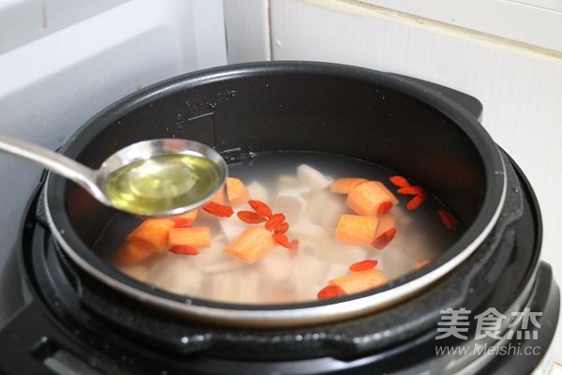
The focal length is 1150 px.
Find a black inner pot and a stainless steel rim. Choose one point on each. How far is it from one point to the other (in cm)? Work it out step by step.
Black inner pot: pixel (294, 126), depth: about 72.4 cm
Stainless steel rim: pixel (288, 313), depth: about 51.6 cm
Offset in the image plane: about 9.5 cm
Depth offset = 72.4 - 51.6 = 20.8 cm
Distance = sqrt(offset in the image plane^2 + depth offset^2) = sqrt(9.5^2 + 20.8^2) = 22.9 cm
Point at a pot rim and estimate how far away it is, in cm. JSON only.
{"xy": [296, 308], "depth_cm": 51.7}
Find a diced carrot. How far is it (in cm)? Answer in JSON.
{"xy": [360, 281], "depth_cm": 60.9}
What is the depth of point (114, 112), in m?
0.656
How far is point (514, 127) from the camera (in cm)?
69.2
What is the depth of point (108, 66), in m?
0.687
